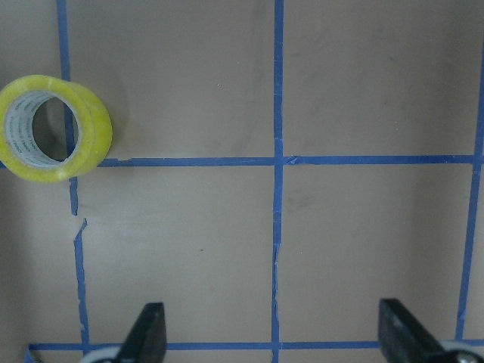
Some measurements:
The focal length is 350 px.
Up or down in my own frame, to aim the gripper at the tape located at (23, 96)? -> up
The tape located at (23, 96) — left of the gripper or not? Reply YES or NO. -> YES
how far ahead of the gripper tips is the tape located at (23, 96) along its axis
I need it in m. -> approximately 0.217 meters
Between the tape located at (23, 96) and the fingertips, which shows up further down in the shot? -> the fingertips
